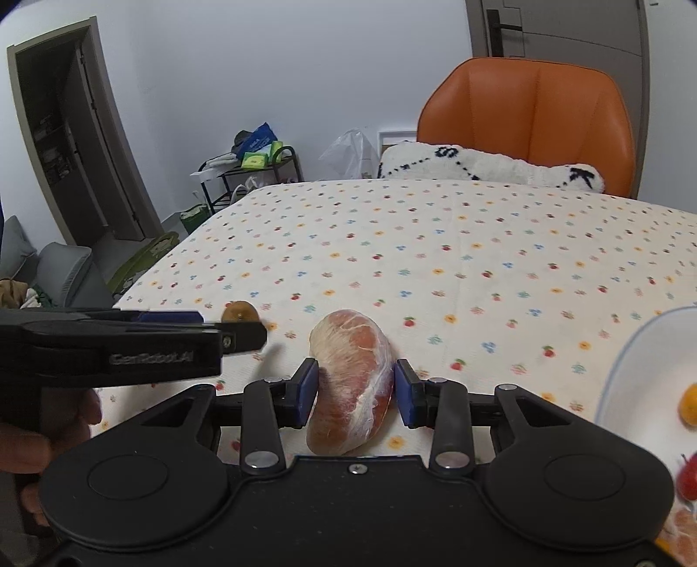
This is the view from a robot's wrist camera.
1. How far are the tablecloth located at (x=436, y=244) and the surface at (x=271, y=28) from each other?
175.0cm
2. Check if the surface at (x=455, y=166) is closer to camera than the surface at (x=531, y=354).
no
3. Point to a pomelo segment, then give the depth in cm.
(x=353, y=375), 13.1cm
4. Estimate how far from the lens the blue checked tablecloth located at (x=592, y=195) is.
can't see any blue checked tablecloth
